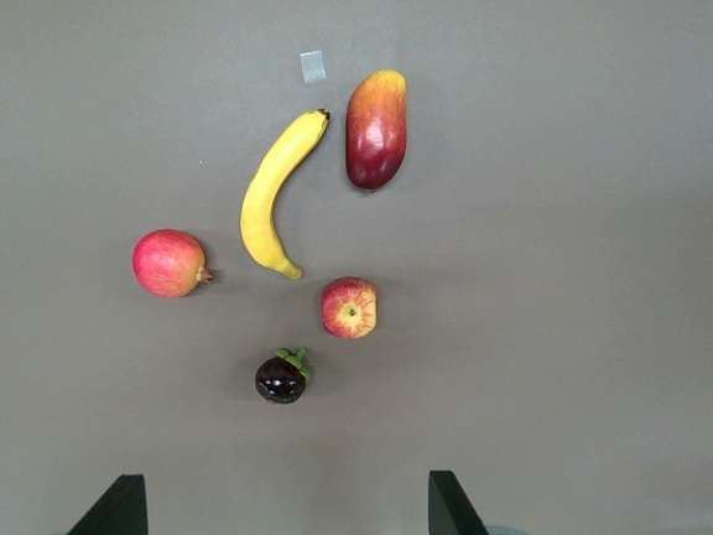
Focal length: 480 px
What advance is still needed to bring the fingertips level with the banana?
Answer: Around 35.8 centimeters
Hey, is the hand aimed at the apple at (348,296) to within about 2.2 centimeters? Write 1 for yes and 0 for no.
Answer: 0
To line the tool tip up with the banana, do you move up or down in the image?
Answer: Up
Forward distance along the gripper's axis, fingertips to the apple at (348,296)?
Answer: Around 36.8 centimeters
